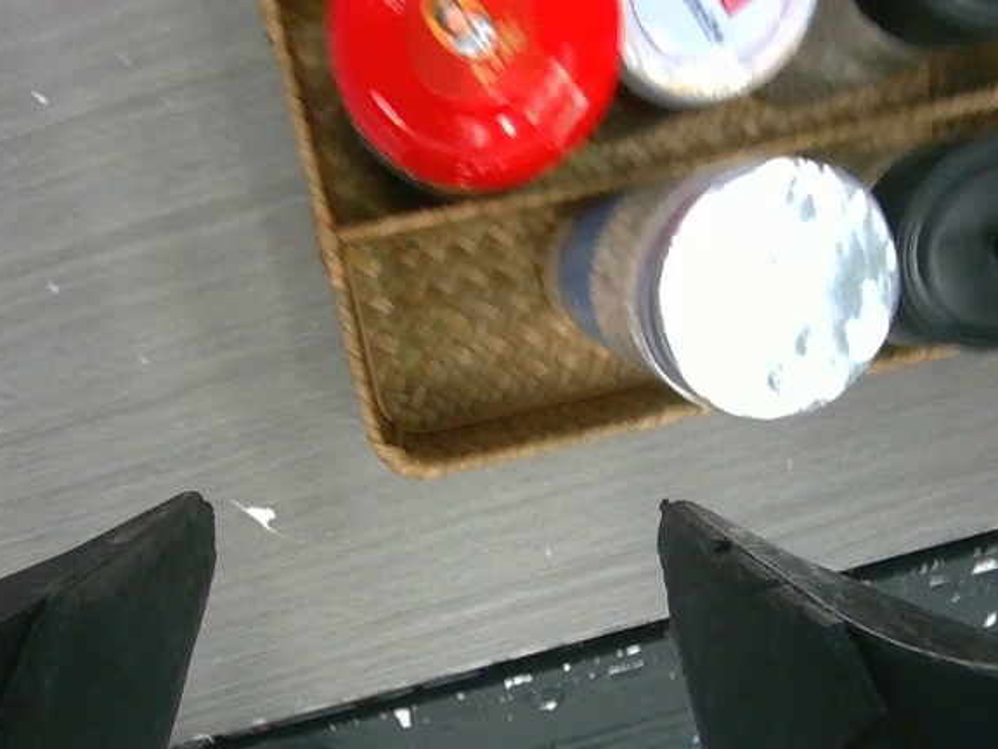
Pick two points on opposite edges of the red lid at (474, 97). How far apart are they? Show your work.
Physical span ≈ 6.1 cm
Edge pixels: (342, 97), (610, 97)
Span in the image = 610 − 342 = 268 px
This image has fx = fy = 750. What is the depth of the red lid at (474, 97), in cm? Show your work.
Depth = focal length × physical span / span in the image = 750 × 6.1 / 268 = 17.1 cm
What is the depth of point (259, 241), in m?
0.30
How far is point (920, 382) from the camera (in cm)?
32.9
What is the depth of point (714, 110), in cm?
29.9
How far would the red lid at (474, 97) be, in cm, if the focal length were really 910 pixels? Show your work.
Depth = focal length × physical span / span in the image = 910 × 6.1 / 268 = 20.7 cm
